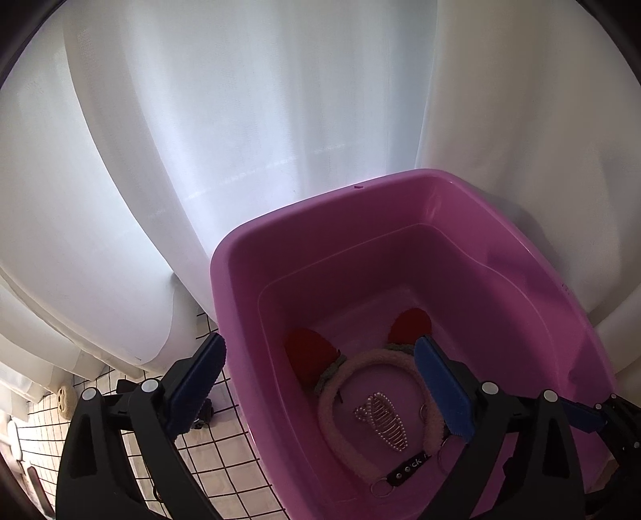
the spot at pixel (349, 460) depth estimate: 20.1 centimetres
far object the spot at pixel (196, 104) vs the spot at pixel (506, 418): the spot at pixel (196, 104)
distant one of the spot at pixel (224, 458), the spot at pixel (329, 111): the spot at pixel (224, 458)
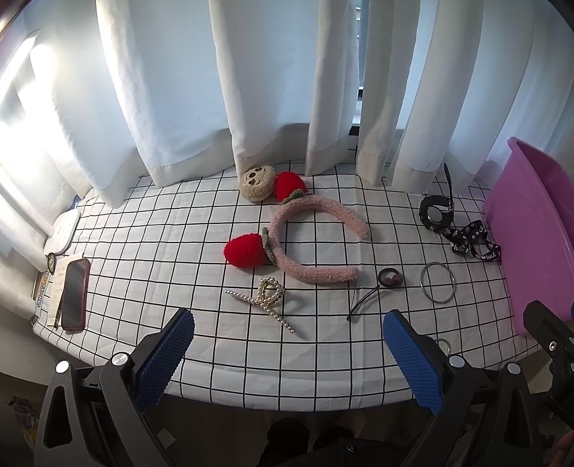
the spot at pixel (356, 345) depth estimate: 28.7 centimetres
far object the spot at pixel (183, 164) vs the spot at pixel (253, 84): the spot at pixel (183, 164)
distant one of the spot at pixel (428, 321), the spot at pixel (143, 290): the spot at pixel (143, 290)
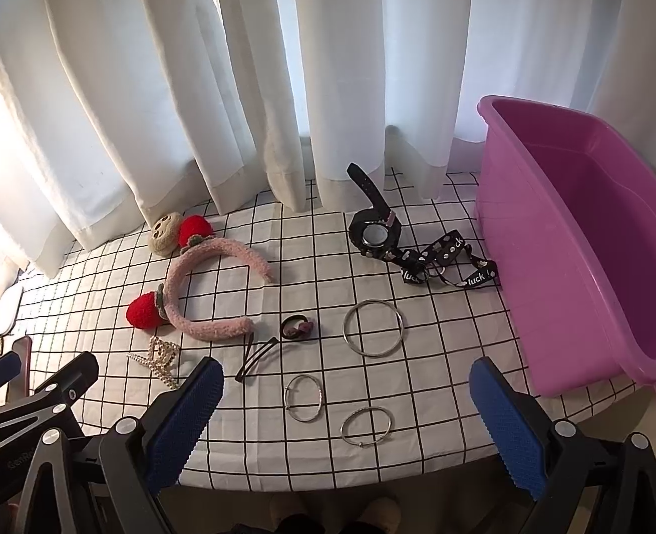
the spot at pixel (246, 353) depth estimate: 34.8 centimetres
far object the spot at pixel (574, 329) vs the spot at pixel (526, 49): the spot at pixel (526, 49)
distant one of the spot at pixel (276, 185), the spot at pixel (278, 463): the spot at pixel (276, 185)
